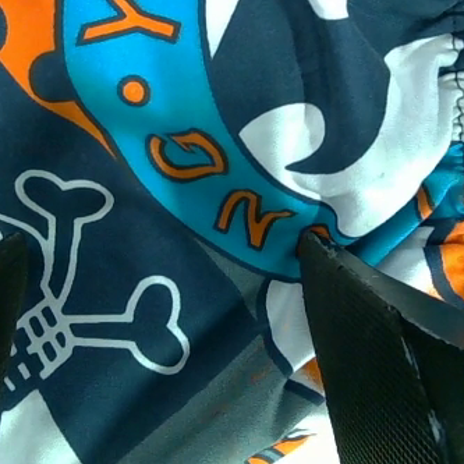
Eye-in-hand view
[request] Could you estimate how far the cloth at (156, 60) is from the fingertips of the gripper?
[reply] The Euclidean distance from the gripper fingertips to the cloth is 5.2 centimetres.
